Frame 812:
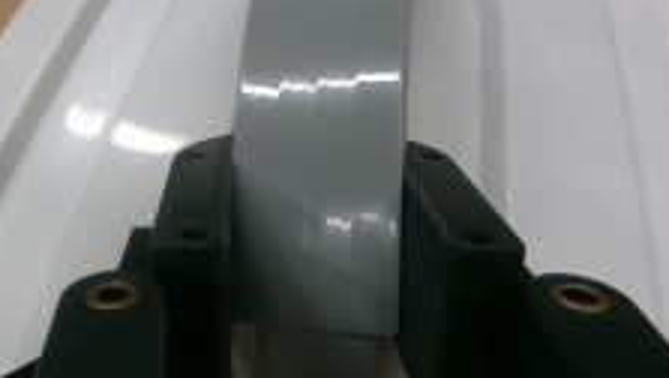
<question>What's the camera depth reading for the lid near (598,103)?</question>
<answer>14.7 centimeters</answer>
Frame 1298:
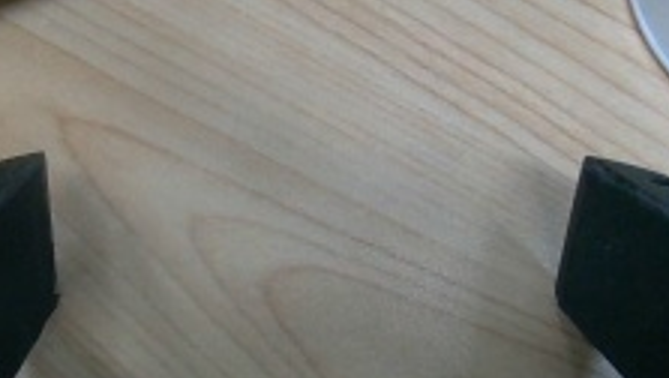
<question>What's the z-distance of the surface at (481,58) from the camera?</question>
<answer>12.6 centimeters</answer>
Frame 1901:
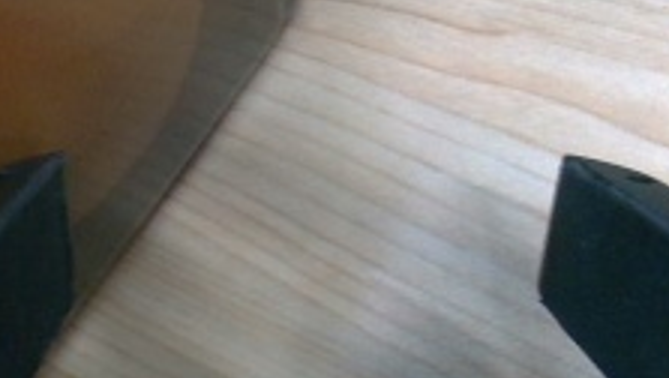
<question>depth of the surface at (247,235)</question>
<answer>13.7 centimeters</answer>
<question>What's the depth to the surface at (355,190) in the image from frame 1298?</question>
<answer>11.0 centimeters</answer>
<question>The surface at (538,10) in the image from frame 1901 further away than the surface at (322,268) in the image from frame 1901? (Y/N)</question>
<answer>Y</answer>
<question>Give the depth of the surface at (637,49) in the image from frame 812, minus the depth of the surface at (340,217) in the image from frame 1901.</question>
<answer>2.2 centimeters</answer>
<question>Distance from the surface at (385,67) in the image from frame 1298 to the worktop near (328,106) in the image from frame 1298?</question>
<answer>1.4 centimeters</answer>
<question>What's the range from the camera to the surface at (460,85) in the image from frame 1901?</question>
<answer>15.6 centimeters</answer>
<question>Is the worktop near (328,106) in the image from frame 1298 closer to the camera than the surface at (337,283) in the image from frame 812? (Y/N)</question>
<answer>N</answer>
